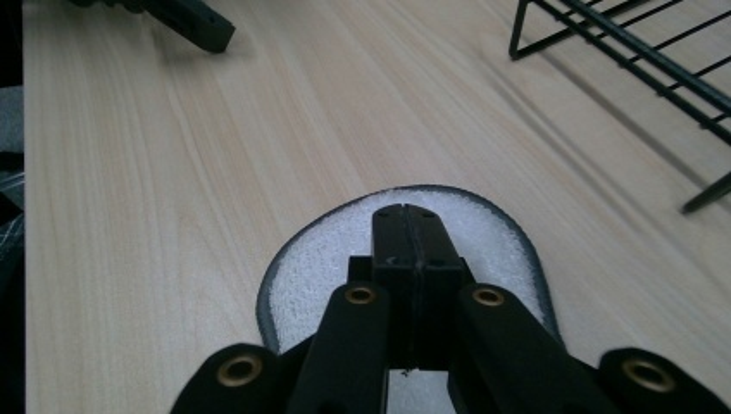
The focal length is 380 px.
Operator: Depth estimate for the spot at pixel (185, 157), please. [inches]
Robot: About 7.4in.
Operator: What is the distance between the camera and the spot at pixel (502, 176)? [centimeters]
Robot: About 16.2cm.
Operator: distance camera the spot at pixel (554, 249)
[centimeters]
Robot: About 14.4cm.
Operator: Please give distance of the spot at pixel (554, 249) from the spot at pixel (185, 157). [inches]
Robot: About 6.8in.
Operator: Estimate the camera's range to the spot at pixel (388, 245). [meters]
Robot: About 0.085m.
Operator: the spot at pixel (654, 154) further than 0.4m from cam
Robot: No.
